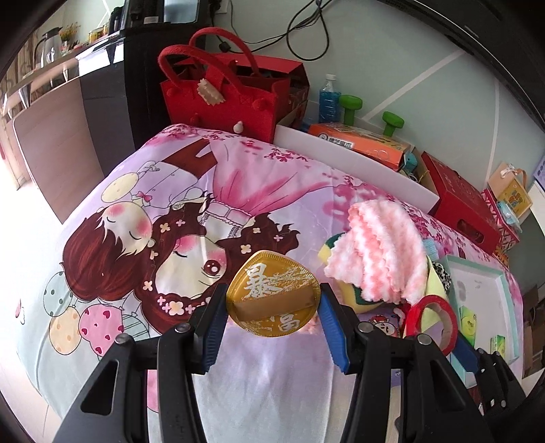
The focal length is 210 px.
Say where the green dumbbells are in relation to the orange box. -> The green dumbbells are just behind the orange box, near the wall.
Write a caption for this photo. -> A gripper holds a round golden object above a bed with a cartoon-print cover and assorted household items.
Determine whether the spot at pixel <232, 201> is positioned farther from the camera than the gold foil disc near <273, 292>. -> Yep.
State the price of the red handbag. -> Can't tell from the photo.
